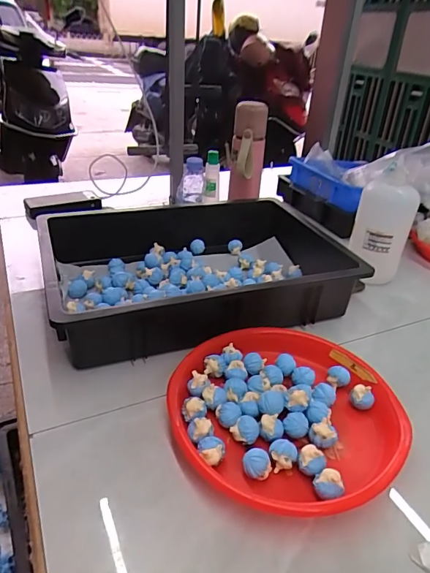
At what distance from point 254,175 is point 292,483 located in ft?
2.019

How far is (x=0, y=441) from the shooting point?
3.314 feet

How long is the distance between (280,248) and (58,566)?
0.621 metres

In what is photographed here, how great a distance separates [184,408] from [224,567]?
0.154 m

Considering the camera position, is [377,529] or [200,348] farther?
[200,348]

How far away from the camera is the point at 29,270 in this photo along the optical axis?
719 millimetres

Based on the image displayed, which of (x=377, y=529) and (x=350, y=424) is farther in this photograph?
(x=350, y=424)

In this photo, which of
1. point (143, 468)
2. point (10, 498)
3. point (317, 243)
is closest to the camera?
point (143, 468)

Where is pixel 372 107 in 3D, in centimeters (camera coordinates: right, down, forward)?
(90.9, -103.5, 244.5)

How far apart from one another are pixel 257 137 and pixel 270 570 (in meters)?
0.696

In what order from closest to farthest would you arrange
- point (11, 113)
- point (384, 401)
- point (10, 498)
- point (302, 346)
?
point (384, 401) → point (302, 346) → point (10, 498) → point (11, 113)

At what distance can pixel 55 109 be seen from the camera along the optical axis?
2321mm

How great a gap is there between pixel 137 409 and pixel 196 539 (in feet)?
0.524

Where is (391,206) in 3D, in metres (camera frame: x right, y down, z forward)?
(0.285, -0.129, 0.683)

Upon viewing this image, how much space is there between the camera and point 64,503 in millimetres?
383

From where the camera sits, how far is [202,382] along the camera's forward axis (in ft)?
1.625

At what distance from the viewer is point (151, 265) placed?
680 millimetres

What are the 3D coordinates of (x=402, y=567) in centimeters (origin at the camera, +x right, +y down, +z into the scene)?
(15.7, 23.6, 35.6)

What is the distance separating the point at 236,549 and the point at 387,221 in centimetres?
53.5

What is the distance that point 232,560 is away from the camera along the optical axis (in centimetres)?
35.4

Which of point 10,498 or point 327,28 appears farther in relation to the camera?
point 327,28

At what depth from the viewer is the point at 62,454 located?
43.1 cm

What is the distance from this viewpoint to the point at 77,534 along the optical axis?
1.189 ft
